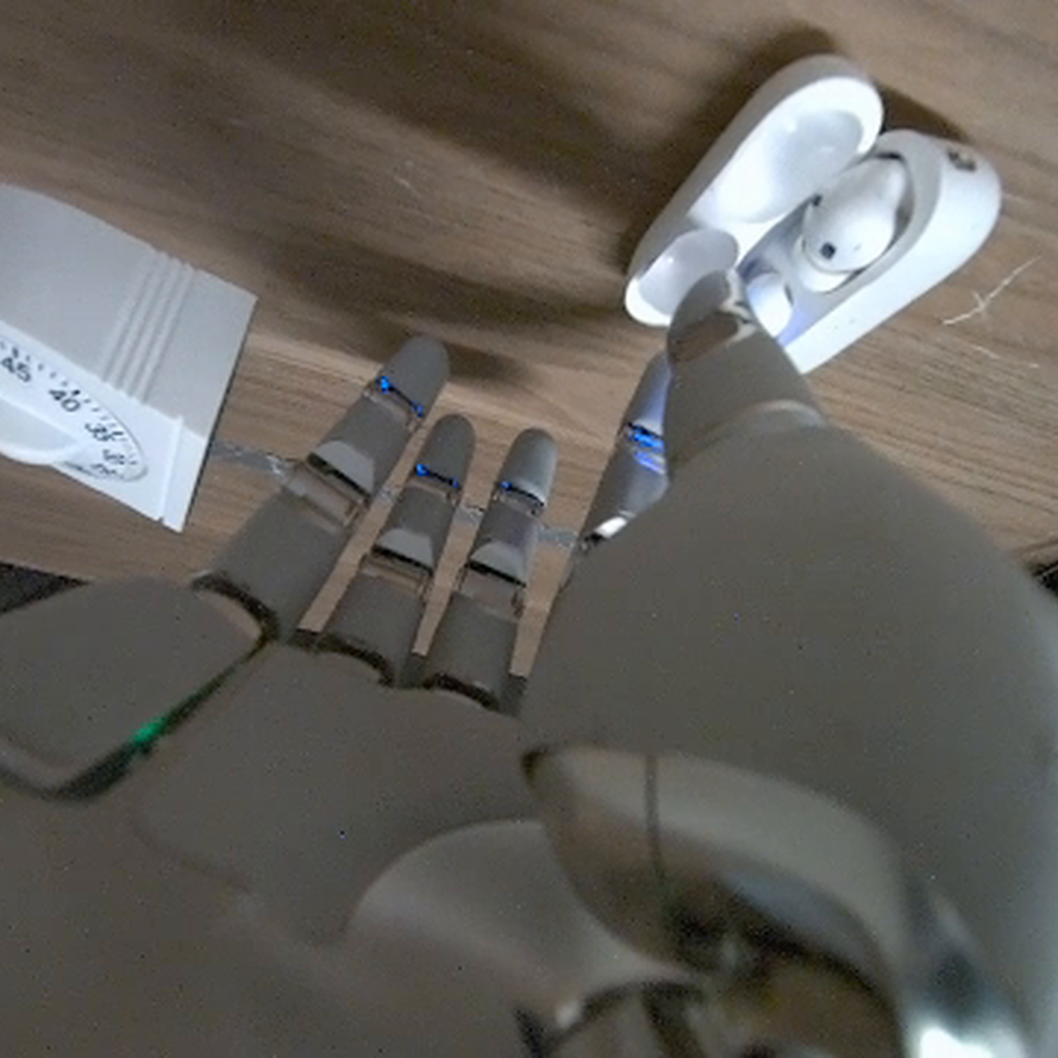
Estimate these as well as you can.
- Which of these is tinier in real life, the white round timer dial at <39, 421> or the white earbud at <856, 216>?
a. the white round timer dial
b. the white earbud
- b
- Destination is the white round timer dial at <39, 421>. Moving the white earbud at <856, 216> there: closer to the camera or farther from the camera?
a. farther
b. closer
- a
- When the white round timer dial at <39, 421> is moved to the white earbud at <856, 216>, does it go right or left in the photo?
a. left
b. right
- b
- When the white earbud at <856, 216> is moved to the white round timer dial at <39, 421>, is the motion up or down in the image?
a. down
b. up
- a
